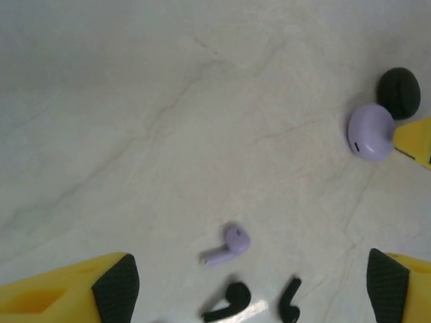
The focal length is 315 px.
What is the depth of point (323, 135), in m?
0.251
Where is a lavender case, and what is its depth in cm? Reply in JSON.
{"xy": [372, 131], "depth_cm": 25.5}
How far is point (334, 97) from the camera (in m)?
0.261
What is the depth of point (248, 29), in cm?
21.8
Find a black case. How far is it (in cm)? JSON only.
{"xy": [399, 92], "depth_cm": 28.3}
